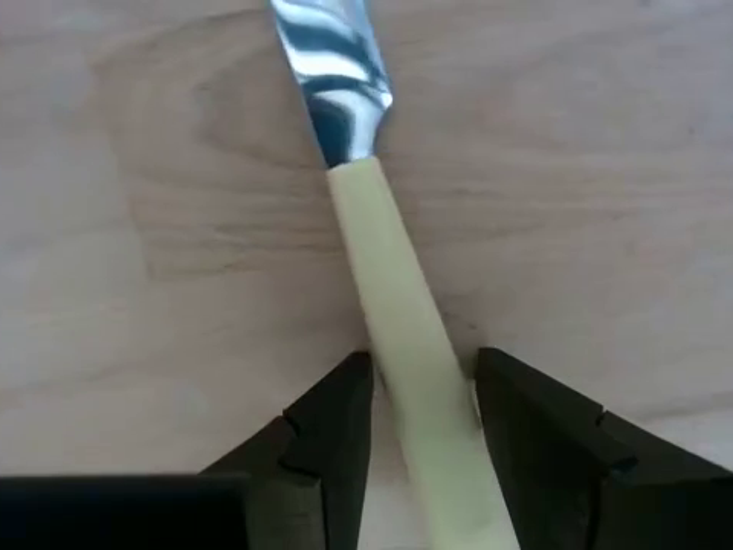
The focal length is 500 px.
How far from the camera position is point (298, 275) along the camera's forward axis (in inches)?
4.15

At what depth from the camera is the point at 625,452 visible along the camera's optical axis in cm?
6.1

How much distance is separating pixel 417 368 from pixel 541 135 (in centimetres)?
5.4

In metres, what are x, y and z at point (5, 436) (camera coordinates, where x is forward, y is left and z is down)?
(0.119, 0.087, 0.039)

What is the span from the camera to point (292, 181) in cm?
9.9

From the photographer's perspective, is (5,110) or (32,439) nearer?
(5,110)

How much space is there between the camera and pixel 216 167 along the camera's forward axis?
0.323 feet

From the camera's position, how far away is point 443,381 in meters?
0.108

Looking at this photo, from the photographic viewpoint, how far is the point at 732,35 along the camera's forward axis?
9.0 cm

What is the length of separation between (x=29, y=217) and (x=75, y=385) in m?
0.039

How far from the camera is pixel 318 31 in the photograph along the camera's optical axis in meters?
0.089

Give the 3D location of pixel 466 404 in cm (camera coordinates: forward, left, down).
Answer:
(11.2, -2.3, 2.9)

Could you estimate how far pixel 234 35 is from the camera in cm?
9.1

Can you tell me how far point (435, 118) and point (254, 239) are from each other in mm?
44

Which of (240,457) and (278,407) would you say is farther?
(278,407)

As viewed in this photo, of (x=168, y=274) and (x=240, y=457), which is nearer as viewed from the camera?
(x=240, y=457)

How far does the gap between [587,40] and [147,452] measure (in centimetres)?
13.1
